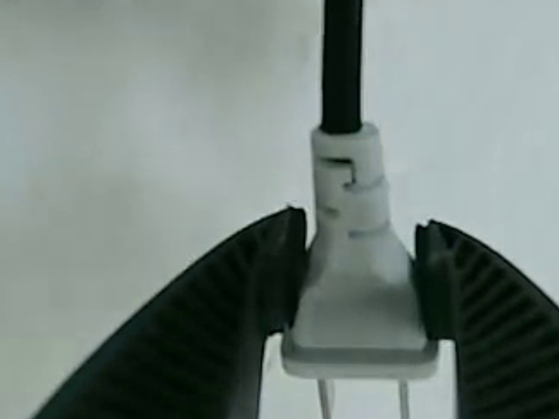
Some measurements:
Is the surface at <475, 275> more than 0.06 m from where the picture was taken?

Yes.

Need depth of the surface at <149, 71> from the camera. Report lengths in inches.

6.2 in.

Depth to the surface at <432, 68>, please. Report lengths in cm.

16.3 cm.

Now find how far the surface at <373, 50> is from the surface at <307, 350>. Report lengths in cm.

6.8 cm.

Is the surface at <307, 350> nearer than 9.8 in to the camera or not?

Yes.

